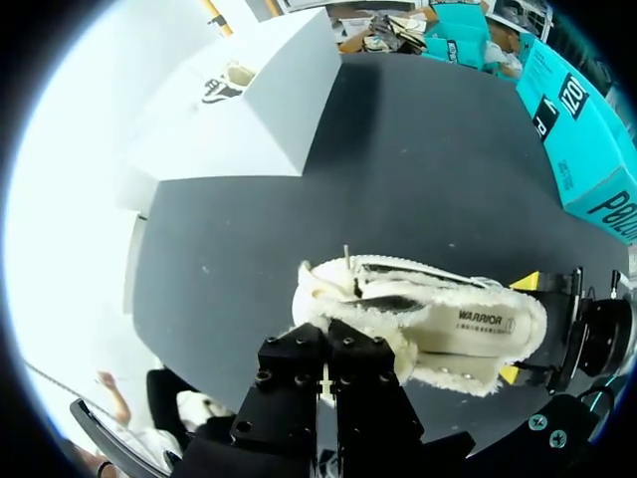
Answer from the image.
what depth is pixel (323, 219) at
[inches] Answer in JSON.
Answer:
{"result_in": 9.5}
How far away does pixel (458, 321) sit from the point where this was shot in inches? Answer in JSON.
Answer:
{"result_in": 6.1}
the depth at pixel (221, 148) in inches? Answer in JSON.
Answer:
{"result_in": 8.2}
